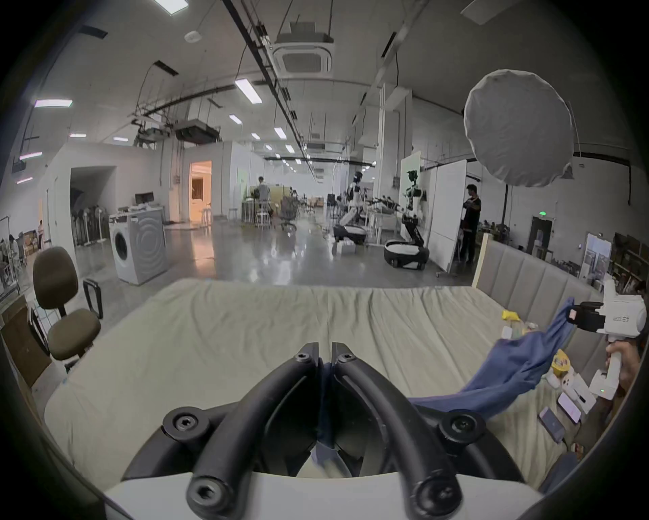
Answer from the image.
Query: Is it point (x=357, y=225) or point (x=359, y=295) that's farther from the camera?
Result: point (x=357, y=225)
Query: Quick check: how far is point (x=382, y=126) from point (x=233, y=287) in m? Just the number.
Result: 6.50
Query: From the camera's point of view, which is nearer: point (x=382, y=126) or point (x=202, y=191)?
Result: point (x=382, y=126)
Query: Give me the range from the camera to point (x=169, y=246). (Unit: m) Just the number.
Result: 3.28
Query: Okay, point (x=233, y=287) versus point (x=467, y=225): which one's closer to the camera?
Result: point (x=233, y=287)
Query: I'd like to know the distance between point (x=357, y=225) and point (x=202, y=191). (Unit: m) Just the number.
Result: 5.89
